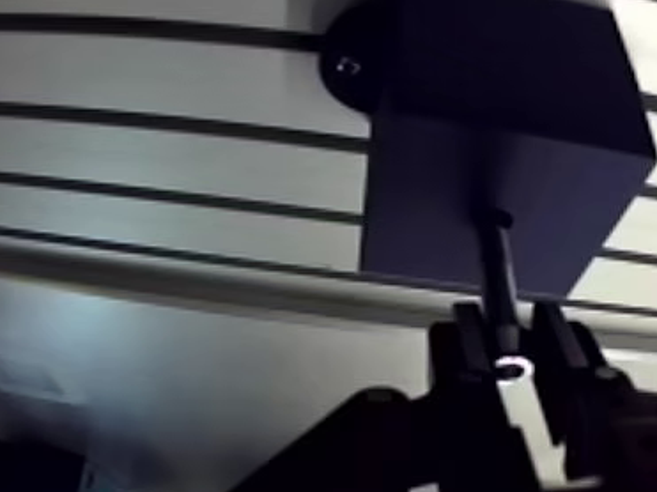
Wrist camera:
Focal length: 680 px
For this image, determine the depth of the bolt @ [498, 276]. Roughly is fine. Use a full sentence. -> The distance between the lens and the bolt @ [498, 276] is 0.18 m.
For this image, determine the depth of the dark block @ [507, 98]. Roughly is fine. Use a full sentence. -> The distance between the lens and the dark block @ [507, 98] is 0.18 m.
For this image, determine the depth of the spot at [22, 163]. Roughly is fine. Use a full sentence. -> The distance between the lens and the spot at [22, 163] is 0.31 m.
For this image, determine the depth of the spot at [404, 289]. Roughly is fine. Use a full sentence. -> The distance between the lens and the spot at [404, 289] is 0.37 m.
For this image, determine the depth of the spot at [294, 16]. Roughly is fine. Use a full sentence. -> The distance between the lens and the spot at [294, 16] is 0.23 m.
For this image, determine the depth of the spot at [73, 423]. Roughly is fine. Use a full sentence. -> The distance between the lens and the spot at [73, 423] is 0.58 m.
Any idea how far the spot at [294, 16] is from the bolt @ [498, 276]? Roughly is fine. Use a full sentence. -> Between the spot at [294, 16] and the bolt @ [498, 276], the distance is 0.12 m.
